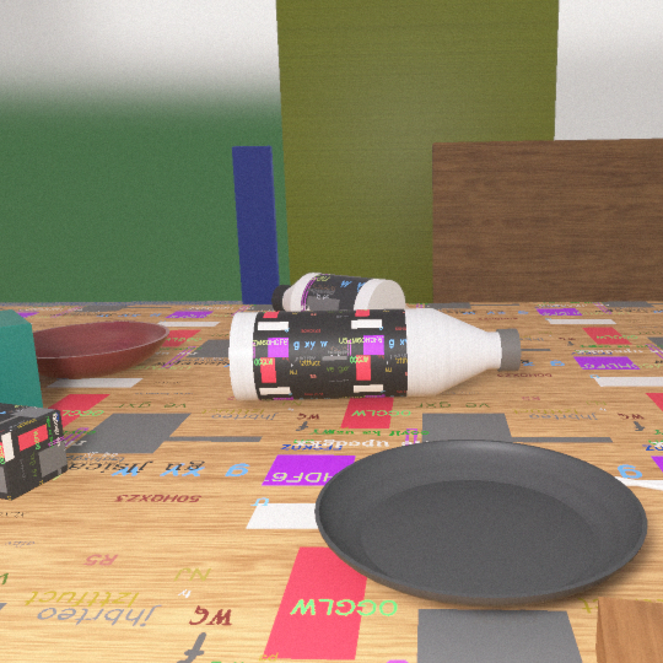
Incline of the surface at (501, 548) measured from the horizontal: 0 deg
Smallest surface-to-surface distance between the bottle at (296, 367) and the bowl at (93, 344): 0.086 metres
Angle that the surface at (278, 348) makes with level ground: 66 deg
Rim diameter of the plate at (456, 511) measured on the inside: 0.132 metres
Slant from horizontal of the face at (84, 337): 47 deg
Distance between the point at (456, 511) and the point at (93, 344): 0.421 metres
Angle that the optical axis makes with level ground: 13 deg
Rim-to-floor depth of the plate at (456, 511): 0.014 metres
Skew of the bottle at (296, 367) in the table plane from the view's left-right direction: 3 deg
